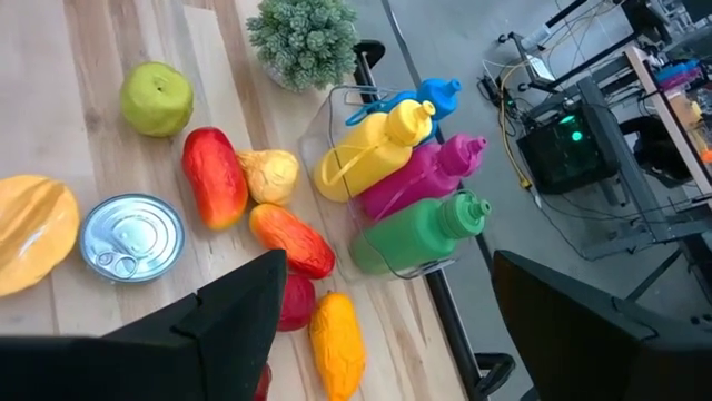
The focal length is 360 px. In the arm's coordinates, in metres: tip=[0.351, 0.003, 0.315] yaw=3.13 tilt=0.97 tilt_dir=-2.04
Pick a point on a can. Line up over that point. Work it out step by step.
Can: at (131, 234)
Where the gripper would land: (182, 348)
Offset right in the picture ≈ -0.071 m
Offset up in the picture ≈ 0.091 m
Picture right, in the arm's axes = (cos(yaw), sin(yaw)) = (cos(3.13), sin(3.13)) = (-1.000, 0.012)
Picture up, in the arm's axes = (-sin(yaw), cos(yaw)) = (-0.012, -1.000)
Move = offset right * picture right + offset up * picture up = -0.071 * (-1.000, 0.012) + 0.091 * (-0.012, -1.000) = (0.070, -0.092) m
New position = tip + move = (0.351, 0.003) + (0.070, -0.092) = (0.421, -0.089) m
Distance to move = sqrt(0.070^2 + (-0.092)^2) = 0.116 m
Lined up before moving (within 0.02 m)? 0.116 >= 0.02, so no
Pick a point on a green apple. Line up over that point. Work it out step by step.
Green apple: at (157, 90)
Where the gripper would land: (182, 348)
Offset right in the picture ≈ -0.087 m
Offset up in the picture ≈ 0.232 m
Picture right, in the arm's axes = (cos(yaw), sin(yaw)) = (cos(3.13), sin(3.13)) = (-1.000, 0.012)
Picture up, in the arm's axes = (-sin(yaw), cos(yaw)) = (-0.012, -1.000)
Move = offset right * picture right + offset up * picture up = -0.087 * (-1.000, 0.012) + 0.232 * (-0.012, -1.000) = (0.084, -0.233) m
New position = tip + move = (0.351, 0.003) + (0.084, -0.233) = (0.435, -0.230) m
Distance to move = sqrt(0.084^2 + (-0.233)^2) = 0.248 m
Lined up before moving (within 0.02 m)? 0.248 >= 0.02, so no
